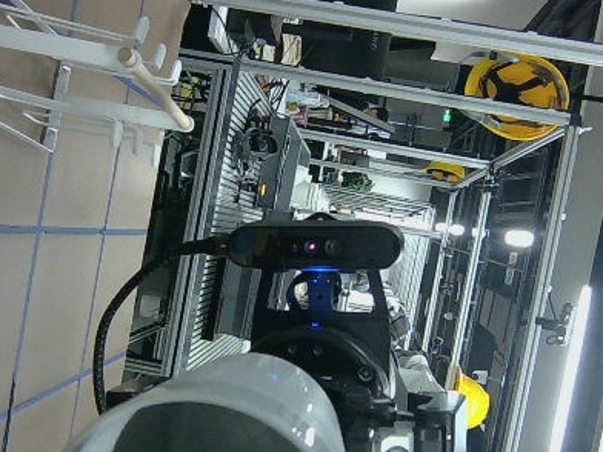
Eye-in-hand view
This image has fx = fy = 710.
Operator: Find the real distance, not the image one, between point (102,423) and point (414,446).
Robot: Around 0.108 m.
Operator: Tell me the distance from the camera to point (251,357).
Robot: Around 0.210 m.
Operator: Point (11,160) — depth?
Robot: Around 0.806 m.
